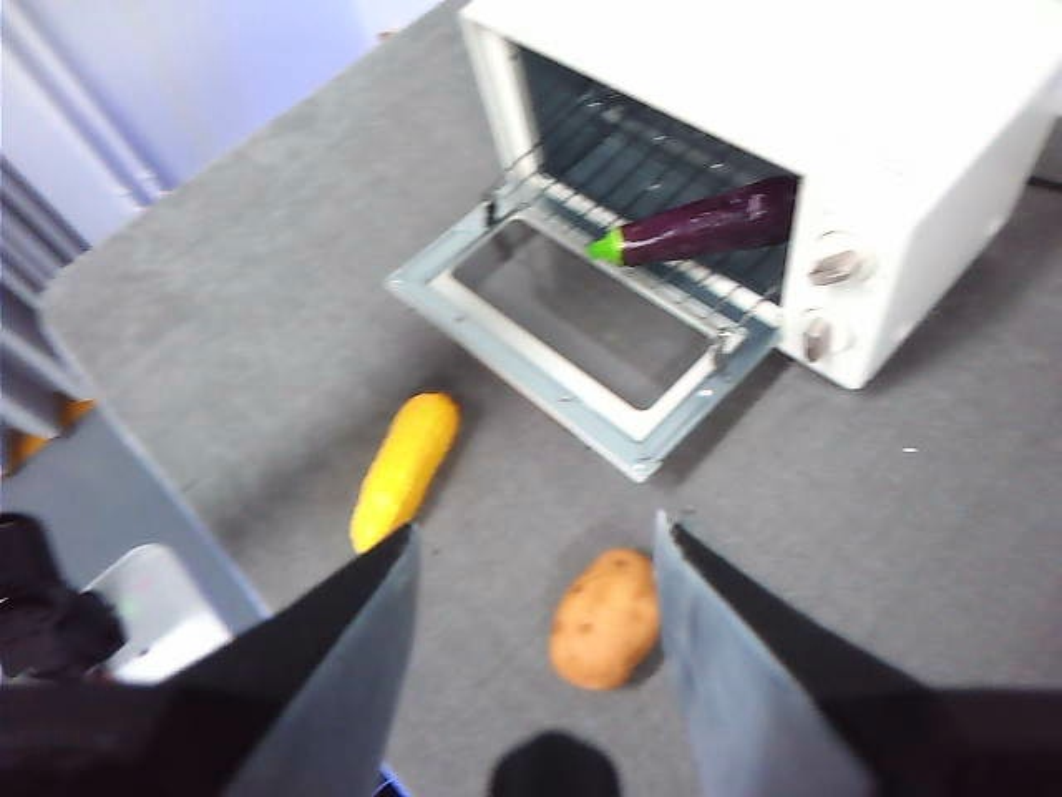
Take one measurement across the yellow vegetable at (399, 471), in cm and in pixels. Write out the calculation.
Real size ≈ 4.7 cm
Edge pixels: (374, 459), (430, 487)
Apparent size = √((430 − 374)² + (487 − 459)²) = 63 px
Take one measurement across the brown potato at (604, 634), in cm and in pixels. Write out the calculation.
Real size ≈ 8.4 cm
Edge pixels: (604, 552), (604, 689)
Apparent size = 689 − 552 = 137 px
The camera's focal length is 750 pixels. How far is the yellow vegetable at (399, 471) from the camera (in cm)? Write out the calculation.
Distance = focal length × real size ÷ apparent size = 750 × 4.7 ÷ 63 = 56.0 cm
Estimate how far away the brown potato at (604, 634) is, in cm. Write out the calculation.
Distance = focal length × real size ÷ apparent size = 750 × 8.4 ÷ 137 = 46.0 cm
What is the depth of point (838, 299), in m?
0.479
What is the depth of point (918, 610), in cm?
48.1
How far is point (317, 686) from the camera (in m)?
0.082
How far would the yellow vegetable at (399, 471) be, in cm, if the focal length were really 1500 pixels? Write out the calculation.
Distance = focal length × real size ÷ apparent size = 1500 × 4.7 ÷ 63 = 111.9 cm
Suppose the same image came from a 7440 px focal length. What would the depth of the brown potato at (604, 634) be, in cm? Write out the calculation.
Distance = focal length × real size ÷ apparent size = 7440 × 8.4 ÷ 137 = 456.2 cm
